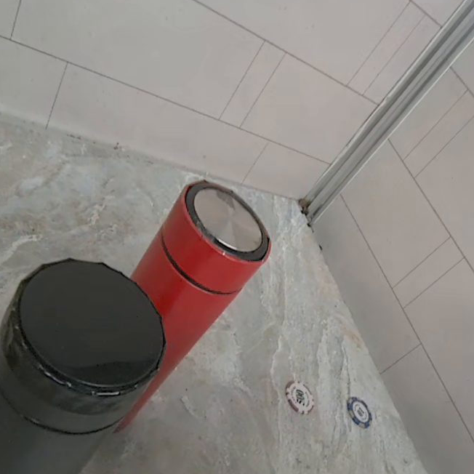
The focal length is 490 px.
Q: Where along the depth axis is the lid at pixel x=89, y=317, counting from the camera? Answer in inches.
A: 7.8 inches
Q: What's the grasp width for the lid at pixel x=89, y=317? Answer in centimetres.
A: 5.4 centimetres
